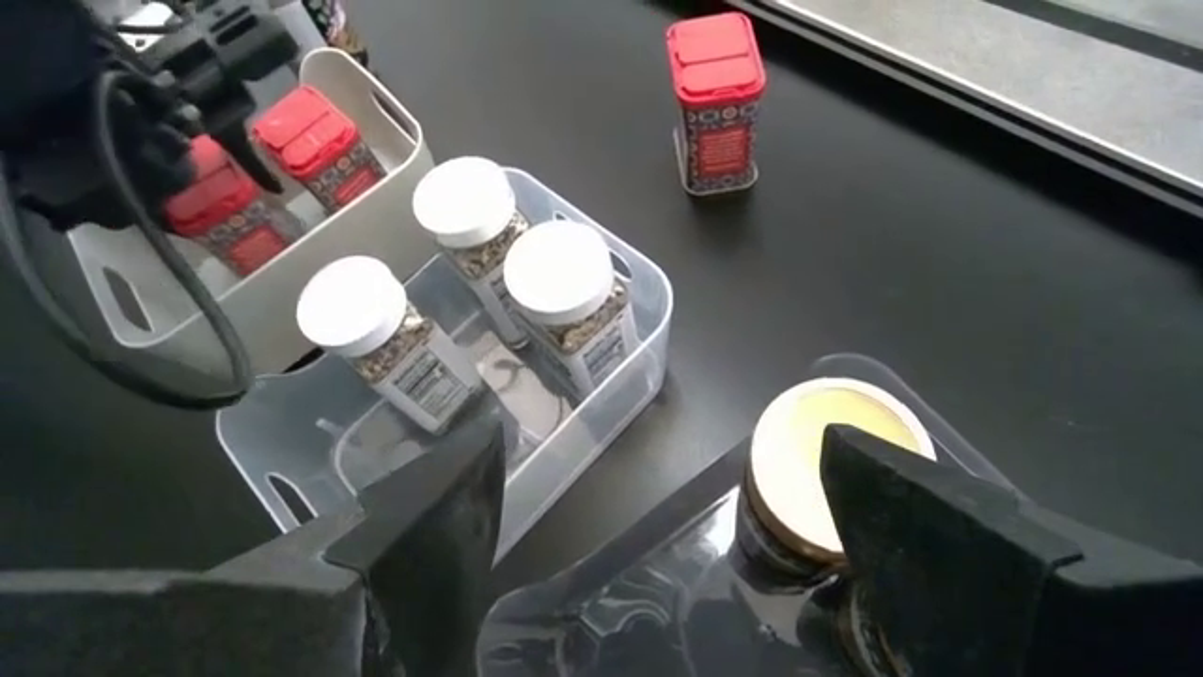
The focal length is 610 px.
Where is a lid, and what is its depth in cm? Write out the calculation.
Position in the image: (465, 204)
Endpoints: (421, 223), (505, 181)
Size in pixels = √((505 − 421)² + (223 − 181)²) = 94 px
True size ≈ 4.2 cm
Distance = focal length × true size / size in pixels = 610 × 4.2 / 94 = 27.3 cm
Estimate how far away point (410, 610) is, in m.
0.067
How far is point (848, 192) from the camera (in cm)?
37.7
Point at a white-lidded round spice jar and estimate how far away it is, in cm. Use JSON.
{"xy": [361, 320], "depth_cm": 25.6}
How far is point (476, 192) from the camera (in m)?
0.276
